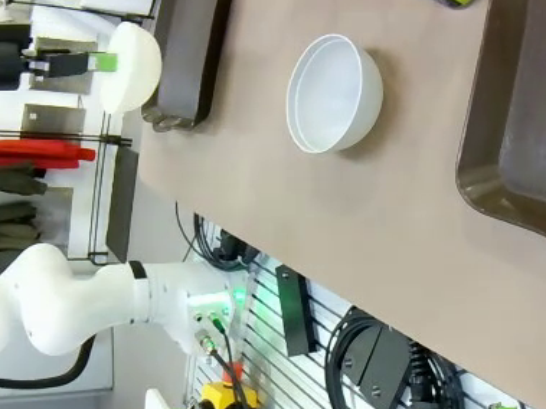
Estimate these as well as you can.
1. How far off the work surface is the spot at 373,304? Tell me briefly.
It's 0.0 centimetres up.
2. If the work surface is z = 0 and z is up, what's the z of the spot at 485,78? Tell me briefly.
Its height is 2.6 centimetres.
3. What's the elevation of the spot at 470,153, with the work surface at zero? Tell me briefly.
It's 2.5 centimetres up.
